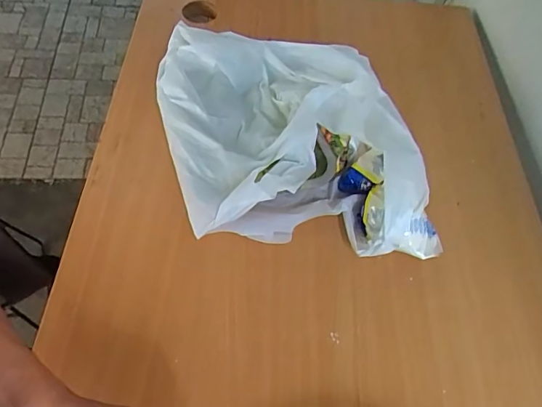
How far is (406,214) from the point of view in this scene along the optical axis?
50.9 cm

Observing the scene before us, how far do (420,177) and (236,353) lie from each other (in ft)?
0.95

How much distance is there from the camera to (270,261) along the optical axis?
51.3 centimetres

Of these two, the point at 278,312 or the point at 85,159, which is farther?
the point at 85,159

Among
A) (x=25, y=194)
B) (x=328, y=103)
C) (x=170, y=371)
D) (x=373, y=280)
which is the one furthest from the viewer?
(x=25, y=194)

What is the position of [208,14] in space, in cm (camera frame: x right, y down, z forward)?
(-11.4, -34.7, 80.9)

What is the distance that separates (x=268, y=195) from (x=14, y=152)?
1542 mm

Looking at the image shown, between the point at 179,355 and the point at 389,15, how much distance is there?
0.74 meters

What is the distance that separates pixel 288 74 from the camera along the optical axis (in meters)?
0.64

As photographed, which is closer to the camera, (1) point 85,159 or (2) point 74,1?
(1) point 85,159

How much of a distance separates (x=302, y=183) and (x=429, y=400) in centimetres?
27.7

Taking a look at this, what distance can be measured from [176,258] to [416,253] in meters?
0.28

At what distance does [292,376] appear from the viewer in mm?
462

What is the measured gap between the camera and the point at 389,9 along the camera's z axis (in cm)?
85.9

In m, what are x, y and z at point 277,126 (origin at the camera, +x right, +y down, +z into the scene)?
(0.008, -0.104, 0.594)

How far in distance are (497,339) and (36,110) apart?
188.6 cm

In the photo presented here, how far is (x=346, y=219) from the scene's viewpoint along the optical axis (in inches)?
21.37

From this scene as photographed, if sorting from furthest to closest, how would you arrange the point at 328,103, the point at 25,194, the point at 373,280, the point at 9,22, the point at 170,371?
1. the point at 9,22
2. the point at 25,194
3. the point at 328,103
4. the point at 373,280
5. the point at 170,371

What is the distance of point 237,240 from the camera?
52.3 cm

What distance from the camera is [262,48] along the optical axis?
63.8 cm

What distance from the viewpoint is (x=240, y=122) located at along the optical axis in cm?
60.2

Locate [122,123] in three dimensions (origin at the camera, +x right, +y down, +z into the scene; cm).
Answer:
(-20.8, -11.1, 61.6)

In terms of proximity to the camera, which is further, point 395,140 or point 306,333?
point 395,140
